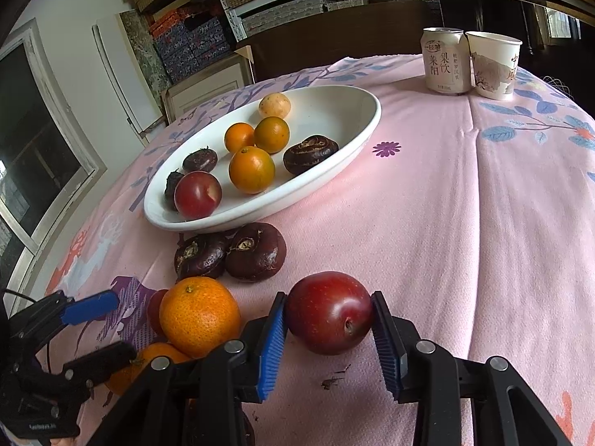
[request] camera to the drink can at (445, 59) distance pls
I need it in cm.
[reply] 23.1 cm, roughly.
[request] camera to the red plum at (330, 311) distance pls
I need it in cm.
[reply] 9.8 cm, roughly.
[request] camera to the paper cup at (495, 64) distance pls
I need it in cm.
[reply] 19.7 cm, roughly.
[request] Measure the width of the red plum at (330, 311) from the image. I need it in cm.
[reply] Looks like 3.8 cm.
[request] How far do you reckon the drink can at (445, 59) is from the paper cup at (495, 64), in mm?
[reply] They're about 63 mm apart.
